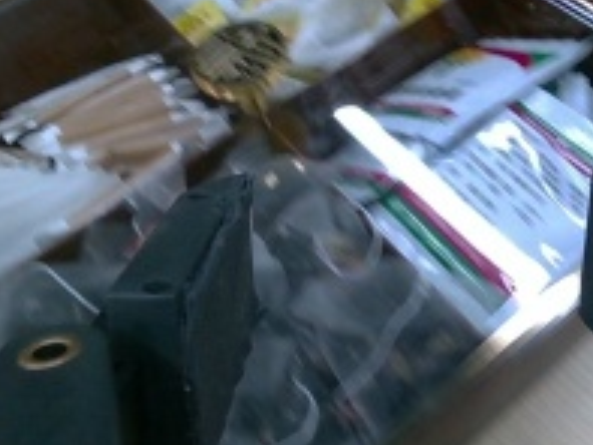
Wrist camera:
Seen from the camera, the surface at 468,172 lies at a depth of 21.6 centimetres.
The Euclidean distance from the surface at 176,181 to the surface at 582,139 measures 14.1 centimetres.
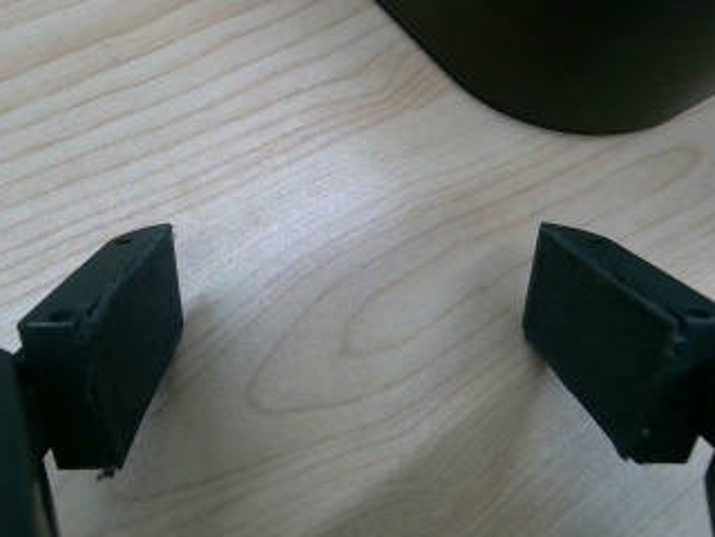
Seen from the camera, the surface at 385,361 lies at a depth of 9.9 centimetres.
The Euclidean distance from the surface at 532,110 to the surface at 385,361 measures 7.4 centimetres.
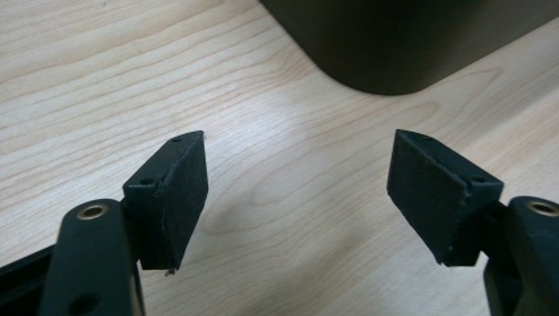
Seen from the camera, the surface at 447,237 lies at a depth of 7.3 centimetres.
The Euclidean distance from the surface at 24,136 to the surface at 463,119 measures 20.3 centimetres.
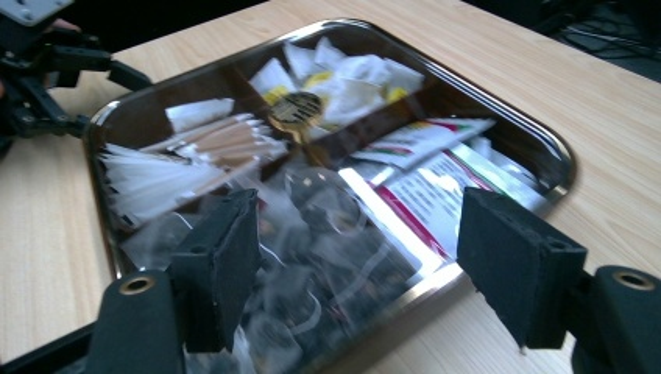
Seen from the camera, the surface at 457,348 lies at a depth of 19.0 centimetres.
The Euclidean distance from the surface at 367,38 to the surface at 123,89 measures 28.0 centimetres.
